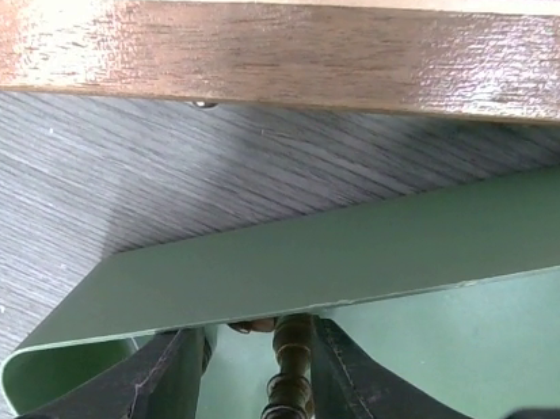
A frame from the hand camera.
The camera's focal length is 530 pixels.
Does the gripper move toward the chessboard at (555, 30) when it travels right?
(1) Yes (2) No
(1) Yes
The green tray at (540, 288) is staying where it is; to get the chessboard at (555, 30) there, must it go farther from the camera or closer to it?
(1) farther (2) closer
(1) farther
which way sideways does the green tray at (540, 288) need to go in the picture to line up with the gripper?
(1) left (2) right
(1) left
Toward the green tray at (540, 288) in the image: is the chessboard at (555, 30) moved up or down?
(1) up (2) down
(2) down
